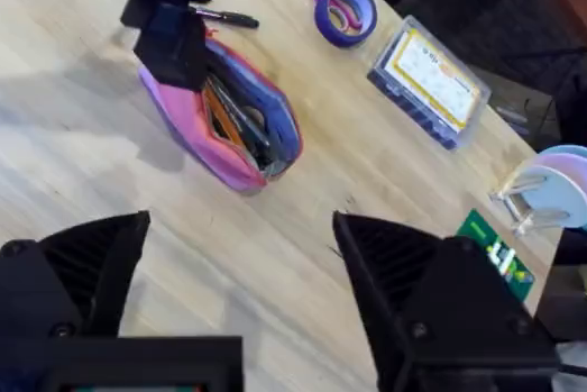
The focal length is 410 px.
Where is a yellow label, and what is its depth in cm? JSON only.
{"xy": [430, 79], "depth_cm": 64.8}
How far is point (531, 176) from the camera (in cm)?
65.3
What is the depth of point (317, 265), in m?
0.549
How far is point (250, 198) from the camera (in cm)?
53.8
